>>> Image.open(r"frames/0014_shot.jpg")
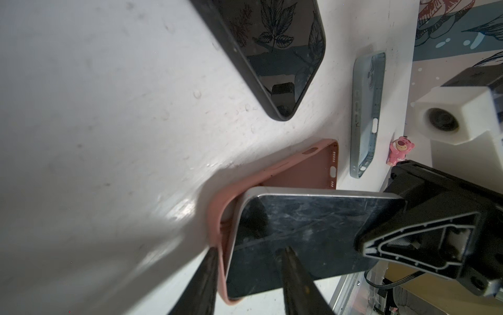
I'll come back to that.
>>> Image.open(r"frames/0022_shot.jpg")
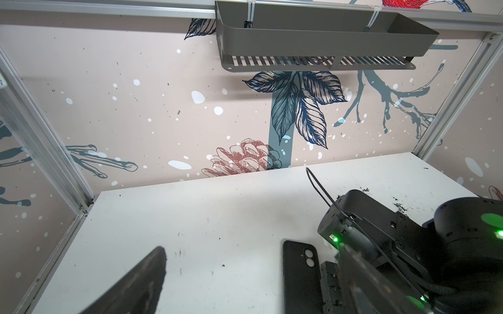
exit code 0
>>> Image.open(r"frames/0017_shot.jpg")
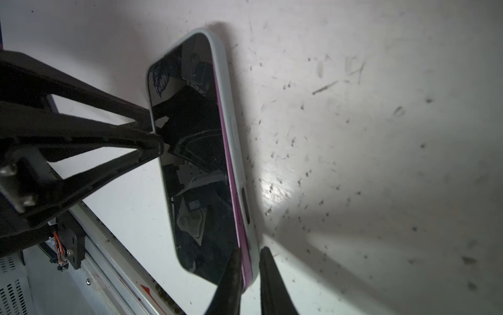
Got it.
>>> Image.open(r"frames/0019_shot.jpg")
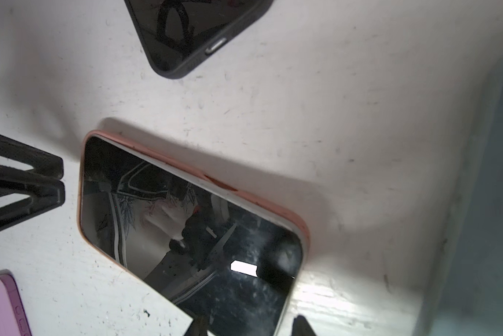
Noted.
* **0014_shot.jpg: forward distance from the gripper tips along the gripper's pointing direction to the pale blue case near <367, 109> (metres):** 0.187
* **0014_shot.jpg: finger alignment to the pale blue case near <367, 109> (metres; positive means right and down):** (+0.170, -0.028)
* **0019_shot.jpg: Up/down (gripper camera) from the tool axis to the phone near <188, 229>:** up
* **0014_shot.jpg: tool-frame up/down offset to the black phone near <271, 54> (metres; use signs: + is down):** -0.089
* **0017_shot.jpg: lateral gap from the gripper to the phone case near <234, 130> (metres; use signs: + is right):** -0.008
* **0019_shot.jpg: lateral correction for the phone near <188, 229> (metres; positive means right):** -0.030
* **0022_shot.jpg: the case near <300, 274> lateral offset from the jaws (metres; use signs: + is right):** +0.103
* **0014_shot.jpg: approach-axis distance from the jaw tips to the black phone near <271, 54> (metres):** 0.048
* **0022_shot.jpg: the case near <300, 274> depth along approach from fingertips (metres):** 0.150
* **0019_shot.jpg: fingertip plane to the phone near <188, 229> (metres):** 0.044
